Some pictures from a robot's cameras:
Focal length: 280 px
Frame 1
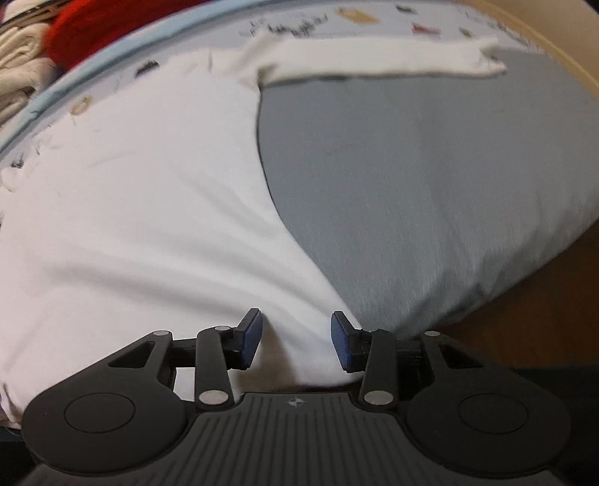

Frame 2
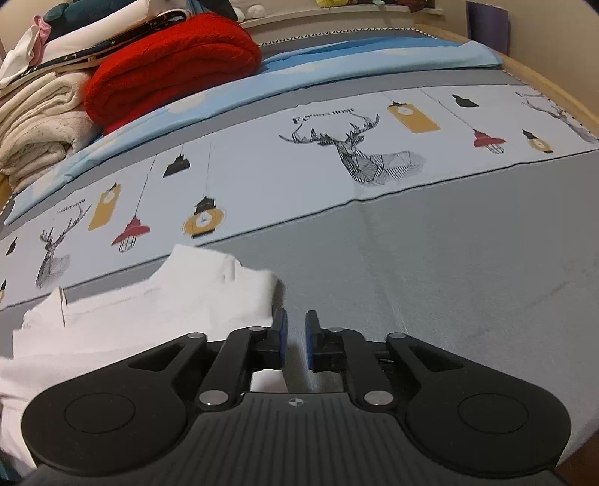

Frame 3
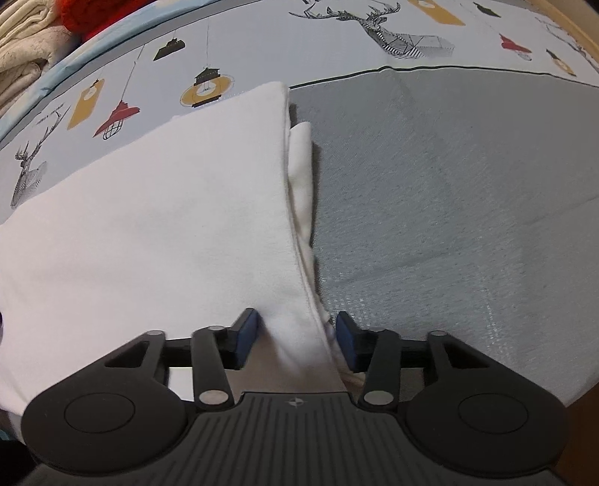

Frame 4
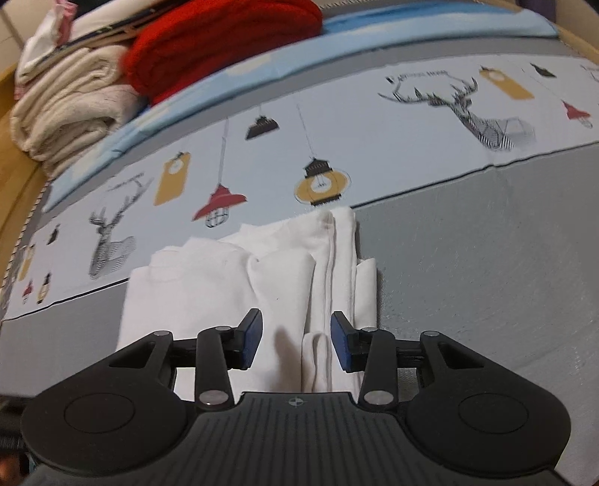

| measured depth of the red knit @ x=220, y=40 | 56.3 cm |
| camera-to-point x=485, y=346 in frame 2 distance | 19.7 cm |
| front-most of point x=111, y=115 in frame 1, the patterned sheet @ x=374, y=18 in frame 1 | point x=111, y=115 in frame 1 |
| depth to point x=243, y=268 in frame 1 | 17.8 cm |
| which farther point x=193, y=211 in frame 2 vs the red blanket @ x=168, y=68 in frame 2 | the red blanket @ x=168, y=68 in frame 2 |
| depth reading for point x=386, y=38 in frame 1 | 32.0 cm |
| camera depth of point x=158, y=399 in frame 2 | 5.2 cm |
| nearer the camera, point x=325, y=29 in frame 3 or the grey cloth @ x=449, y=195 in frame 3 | the grey cloth @ x=449, y=195 in frame 3 |
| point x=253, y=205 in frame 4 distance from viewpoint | 33.3 cm |
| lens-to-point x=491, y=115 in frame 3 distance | 20.8 cm |
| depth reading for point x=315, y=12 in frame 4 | 55.1 cm |
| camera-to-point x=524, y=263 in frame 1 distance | 16.4 cm |
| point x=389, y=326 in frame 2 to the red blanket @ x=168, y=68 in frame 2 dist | 82.5 cm |
